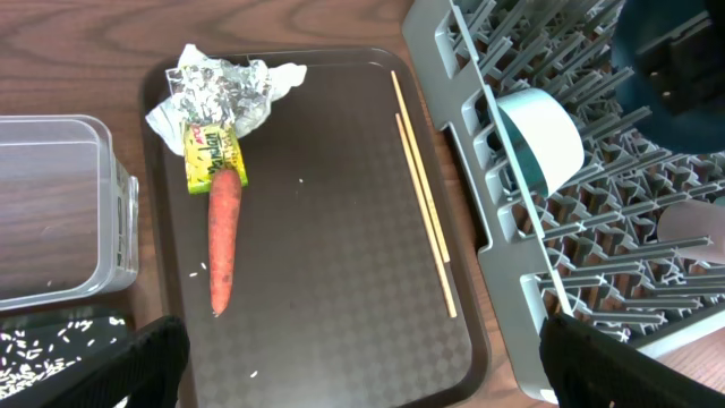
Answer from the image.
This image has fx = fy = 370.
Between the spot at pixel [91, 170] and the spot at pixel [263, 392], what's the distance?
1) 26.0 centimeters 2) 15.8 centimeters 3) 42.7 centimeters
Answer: 1)
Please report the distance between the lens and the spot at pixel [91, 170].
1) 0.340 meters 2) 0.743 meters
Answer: 1)
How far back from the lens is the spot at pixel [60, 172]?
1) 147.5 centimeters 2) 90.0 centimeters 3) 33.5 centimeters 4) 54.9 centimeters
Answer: 3)
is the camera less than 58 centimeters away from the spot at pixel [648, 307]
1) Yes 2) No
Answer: 1)
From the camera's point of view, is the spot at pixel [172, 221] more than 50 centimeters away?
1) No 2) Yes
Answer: 1)
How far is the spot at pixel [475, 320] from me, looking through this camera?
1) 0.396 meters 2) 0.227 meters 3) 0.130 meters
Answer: 1)
